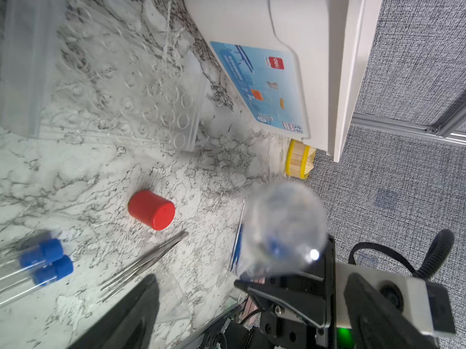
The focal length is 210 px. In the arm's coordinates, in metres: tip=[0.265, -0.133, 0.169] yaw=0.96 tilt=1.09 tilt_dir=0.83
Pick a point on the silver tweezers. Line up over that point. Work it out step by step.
Silver tweezers: at (148, 259)
Where the gripper would land: (53, 181)
Offset right in the image ≈ 0.038 m
Offset up in the image ≈ -0.132 m
Image right, in the arm's axes = (cos(yaw), sin(yaw)) = (cos(0.96), sin(0.96)) = (0.574, 0.819)
Image up, in the arm's axes = (-sin(yaw), cos(yaw)) = (-0.819, 0.574)
Move = offset right * image right + offset up * image up = 0.038 * (0.574, 0.819) + (-0.132) * (-0.819, 0.574) = (0.130, -0.045) m
New position = tip + move = (0.265, -0.133) + (0.130, -0.045) = (0.395, -0.178) m
Length of the move = sqrt(0.130^2 + (-0.045)^2) = 0.138 m
Already lined up (within 0.02 m)? 0.138 >= 0.02, so no
